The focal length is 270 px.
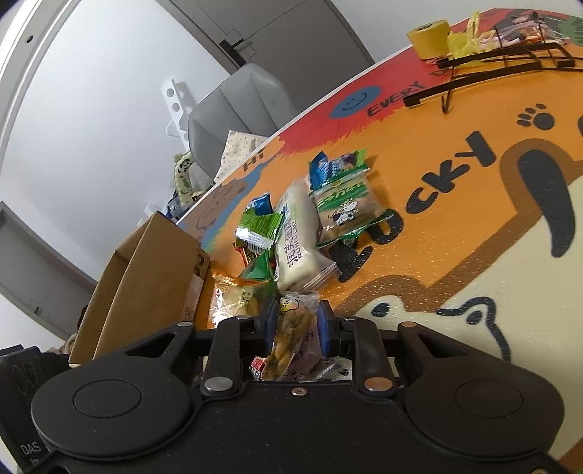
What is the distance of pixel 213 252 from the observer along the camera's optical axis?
0.370m

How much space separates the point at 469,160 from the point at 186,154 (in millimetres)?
1650

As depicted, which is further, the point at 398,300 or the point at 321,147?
the point at 321,147

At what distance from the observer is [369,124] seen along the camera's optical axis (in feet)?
1.041

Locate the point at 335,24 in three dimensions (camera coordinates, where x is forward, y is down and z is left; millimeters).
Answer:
(1443, -1496, -250)

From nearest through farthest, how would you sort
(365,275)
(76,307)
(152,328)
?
(365,275) < (152,328) < (76,307)

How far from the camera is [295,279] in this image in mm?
198

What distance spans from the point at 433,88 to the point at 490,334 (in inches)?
10.96

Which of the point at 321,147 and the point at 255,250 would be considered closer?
the point at 255,250

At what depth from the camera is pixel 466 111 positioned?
0.712ft

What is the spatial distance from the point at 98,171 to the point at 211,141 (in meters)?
1.522

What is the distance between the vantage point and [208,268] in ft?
1.142

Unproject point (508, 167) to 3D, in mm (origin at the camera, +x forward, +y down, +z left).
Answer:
(156, -55, -158)

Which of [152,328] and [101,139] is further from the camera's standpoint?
[101,139]

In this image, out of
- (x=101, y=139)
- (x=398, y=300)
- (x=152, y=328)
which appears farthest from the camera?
(x=101, y=139)

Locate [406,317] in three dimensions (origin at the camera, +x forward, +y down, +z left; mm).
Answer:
(151, 46, -64)

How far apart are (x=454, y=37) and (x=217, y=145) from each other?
3.159ft

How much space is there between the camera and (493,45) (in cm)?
22.7

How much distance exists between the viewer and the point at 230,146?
3.299 feet

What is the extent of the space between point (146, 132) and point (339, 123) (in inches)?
74.78

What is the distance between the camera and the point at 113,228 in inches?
83.19

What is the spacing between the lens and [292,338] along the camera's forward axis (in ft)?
0.406

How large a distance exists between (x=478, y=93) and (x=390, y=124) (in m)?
0.117
